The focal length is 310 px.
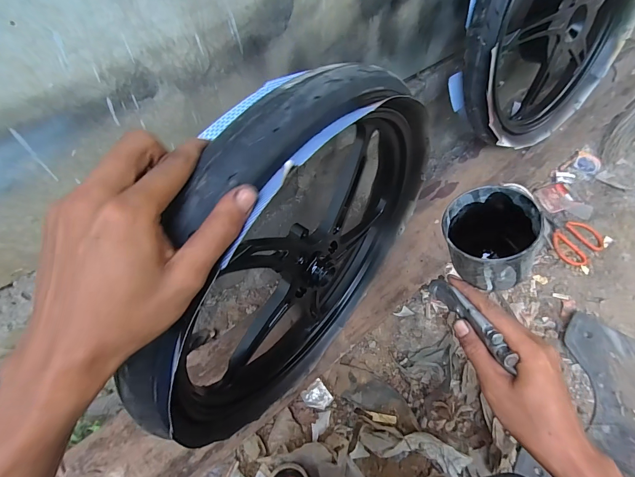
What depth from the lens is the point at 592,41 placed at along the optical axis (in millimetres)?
766

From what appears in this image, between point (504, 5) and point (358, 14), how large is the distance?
0.869 ft

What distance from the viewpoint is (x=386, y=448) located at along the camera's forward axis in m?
0.58

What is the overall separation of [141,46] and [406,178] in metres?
0.40

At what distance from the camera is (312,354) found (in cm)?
58.3

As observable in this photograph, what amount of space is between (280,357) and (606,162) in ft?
3.41

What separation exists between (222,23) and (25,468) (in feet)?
1.49

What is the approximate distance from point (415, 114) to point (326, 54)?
0.22 m

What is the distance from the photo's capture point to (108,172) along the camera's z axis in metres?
0.17

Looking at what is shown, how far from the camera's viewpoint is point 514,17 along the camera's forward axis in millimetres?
725

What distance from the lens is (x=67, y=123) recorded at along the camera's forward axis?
1.190 feet

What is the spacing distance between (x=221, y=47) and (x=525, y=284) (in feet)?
2.59

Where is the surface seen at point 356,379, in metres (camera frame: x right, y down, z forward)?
(0.082, 0.295, 0.644)

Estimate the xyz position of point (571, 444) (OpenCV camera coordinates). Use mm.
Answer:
(213, 173, 259)

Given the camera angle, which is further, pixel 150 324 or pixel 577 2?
pixel 577 2

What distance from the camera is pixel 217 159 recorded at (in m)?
0.20

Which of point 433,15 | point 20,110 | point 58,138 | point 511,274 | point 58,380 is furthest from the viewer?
point 433,15

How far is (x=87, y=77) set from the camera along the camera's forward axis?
34.4cm

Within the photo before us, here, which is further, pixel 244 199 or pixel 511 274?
pixel 511 274

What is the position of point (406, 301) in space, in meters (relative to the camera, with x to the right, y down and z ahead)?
(0.205, 0.146, 0.709)

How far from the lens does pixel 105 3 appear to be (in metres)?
0.31

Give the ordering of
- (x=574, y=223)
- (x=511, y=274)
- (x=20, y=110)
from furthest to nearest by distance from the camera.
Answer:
1. (x=574, y=223)
2. (x=20, y=110)
3. (x=511, y=274)
